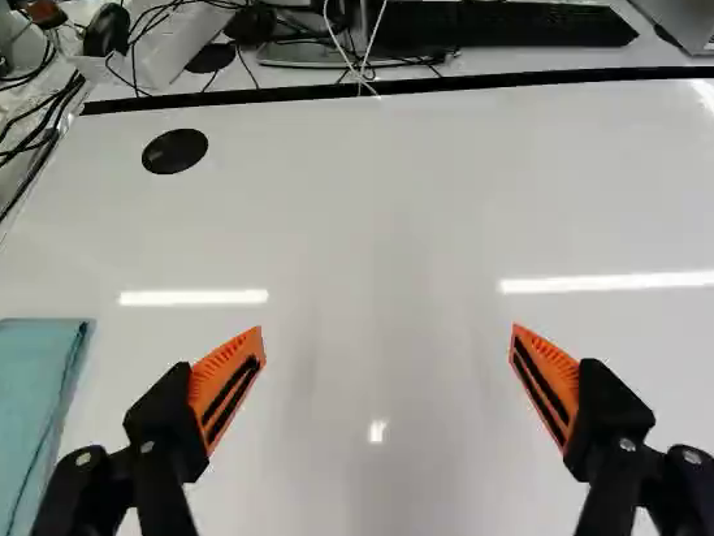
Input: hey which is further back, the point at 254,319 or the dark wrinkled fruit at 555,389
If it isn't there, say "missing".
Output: missing
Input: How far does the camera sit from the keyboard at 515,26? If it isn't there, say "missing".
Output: approximately 480 mm
